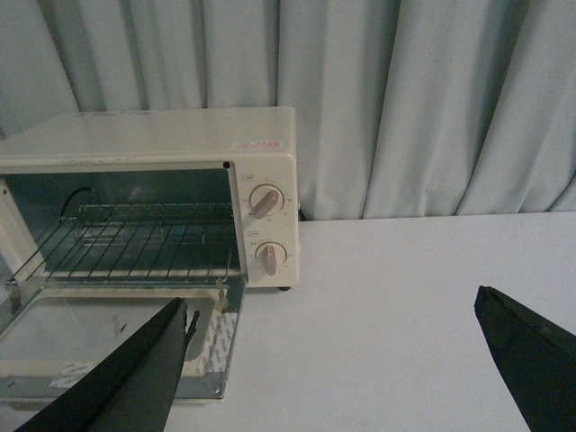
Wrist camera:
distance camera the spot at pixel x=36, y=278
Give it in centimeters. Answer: 43.9
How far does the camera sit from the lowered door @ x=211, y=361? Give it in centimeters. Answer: 37.9
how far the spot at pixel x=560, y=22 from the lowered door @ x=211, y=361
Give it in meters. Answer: 0.572
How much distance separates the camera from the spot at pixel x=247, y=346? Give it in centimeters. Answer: 39.8
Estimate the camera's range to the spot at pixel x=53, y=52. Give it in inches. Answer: 19.1
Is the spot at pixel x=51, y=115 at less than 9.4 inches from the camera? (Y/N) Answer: N
